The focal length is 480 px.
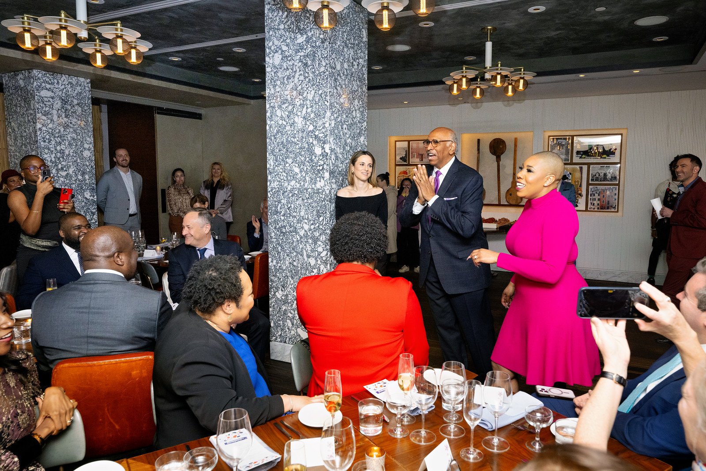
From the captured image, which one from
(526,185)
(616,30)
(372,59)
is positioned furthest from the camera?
(372,59)

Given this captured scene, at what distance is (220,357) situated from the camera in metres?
1.74

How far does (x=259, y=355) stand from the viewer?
155 inches

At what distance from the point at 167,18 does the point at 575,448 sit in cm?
618

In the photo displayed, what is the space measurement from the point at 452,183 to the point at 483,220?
18.8ft

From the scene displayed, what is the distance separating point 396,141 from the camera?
1005cm

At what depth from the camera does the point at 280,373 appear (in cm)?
414

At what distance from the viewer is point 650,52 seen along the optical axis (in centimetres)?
682

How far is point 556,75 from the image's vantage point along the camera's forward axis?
688 cm

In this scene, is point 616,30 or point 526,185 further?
point 616,30

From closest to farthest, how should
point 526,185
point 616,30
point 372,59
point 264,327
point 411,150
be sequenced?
point 526,185 < point 264,327 < point 616,30 < point 372,59 < point 411,150

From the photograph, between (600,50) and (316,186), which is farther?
(600,50)

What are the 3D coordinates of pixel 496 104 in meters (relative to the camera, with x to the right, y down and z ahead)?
(2.62, -2.40, 8.83)

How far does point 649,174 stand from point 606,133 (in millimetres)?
967

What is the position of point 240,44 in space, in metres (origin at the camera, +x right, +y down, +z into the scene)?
(-1.59, -2.69, 6.81)

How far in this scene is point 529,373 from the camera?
108 inches

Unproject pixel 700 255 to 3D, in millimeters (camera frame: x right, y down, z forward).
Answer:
(3723, 217, 5168)

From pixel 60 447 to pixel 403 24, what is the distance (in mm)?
5308

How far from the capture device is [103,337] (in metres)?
2.20

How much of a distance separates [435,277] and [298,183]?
1.51 meters

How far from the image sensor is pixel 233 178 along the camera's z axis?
34.7 feet

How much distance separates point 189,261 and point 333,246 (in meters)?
1.87

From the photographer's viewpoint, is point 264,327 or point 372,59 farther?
point 372,59
